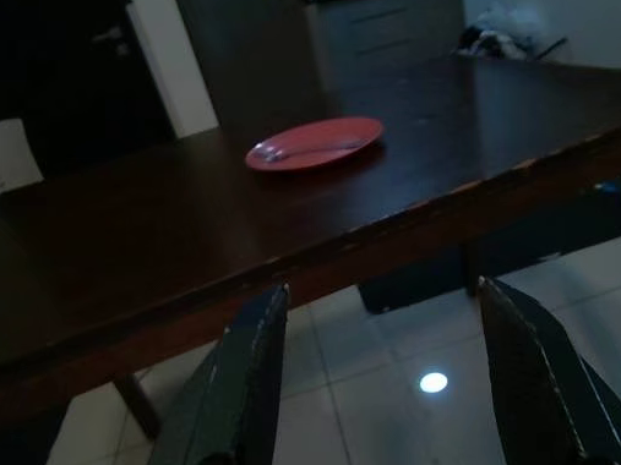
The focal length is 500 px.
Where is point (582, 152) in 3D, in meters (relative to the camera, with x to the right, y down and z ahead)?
(0.288, -0.085, 0.509)

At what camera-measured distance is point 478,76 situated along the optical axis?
32.94 inches

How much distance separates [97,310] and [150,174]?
418 millimetres

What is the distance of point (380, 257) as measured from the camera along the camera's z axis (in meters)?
0.490

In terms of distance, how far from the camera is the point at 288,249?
18.46 inches

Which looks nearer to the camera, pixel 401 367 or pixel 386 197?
pixel 386 197

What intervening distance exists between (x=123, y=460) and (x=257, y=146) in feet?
2.957

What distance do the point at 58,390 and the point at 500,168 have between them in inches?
18.45

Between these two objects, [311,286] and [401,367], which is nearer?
[311,286]

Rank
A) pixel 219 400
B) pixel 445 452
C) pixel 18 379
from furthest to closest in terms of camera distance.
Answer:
1. pixel 445 452
2. pixel 18 379
3. pixel 219 400

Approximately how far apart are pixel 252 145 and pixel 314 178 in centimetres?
23.6

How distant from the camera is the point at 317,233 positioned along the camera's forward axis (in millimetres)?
480

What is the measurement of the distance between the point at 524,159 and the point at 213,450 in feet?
1.658

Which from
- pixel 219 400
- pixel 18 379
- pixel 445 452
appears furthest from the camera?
pixel 445 452

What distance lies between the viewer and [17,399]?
0.450 m

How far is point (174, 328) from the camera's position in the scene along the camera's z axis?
0.461 meters

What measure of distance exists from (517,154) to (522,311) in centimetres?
47.3

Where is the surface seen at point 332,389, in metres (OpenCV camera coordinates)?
(0.055, 0.385, 1.217)

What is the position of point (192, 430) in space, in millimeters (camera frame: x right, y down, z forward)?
(-16, 27, 70)

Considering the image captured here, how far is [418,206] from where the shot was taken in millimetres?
478

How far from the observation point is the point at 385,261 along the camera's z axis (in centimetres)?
49.4

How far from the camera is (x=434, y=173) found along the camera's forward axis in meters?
0.529
